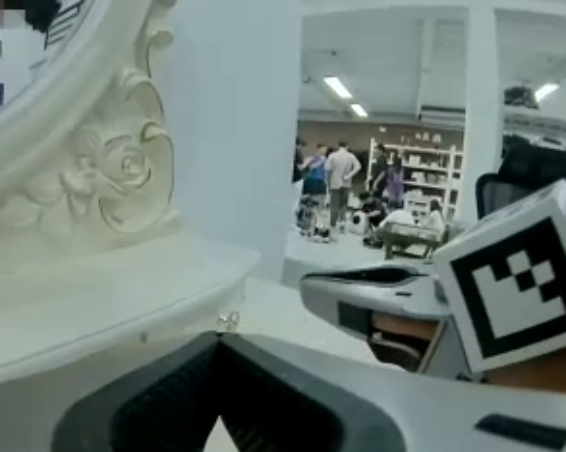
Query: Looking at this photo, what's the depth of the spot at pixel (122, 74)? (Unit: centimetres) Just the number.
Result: 23.6
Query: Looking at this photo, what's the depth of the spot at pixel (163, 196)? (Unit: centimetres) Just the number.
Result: 33.3
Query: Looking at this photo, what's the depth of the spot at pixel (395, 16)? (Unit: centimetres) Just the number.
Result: 223.3
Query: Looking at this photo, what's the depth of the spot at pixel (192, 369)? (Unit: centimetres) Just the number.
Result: 8.5
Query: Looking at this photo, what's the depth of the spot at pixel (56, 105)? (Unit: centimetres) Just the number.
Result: 18.1
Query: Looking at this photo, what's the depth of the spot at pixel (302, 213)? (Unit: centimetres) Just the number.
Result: 484.2
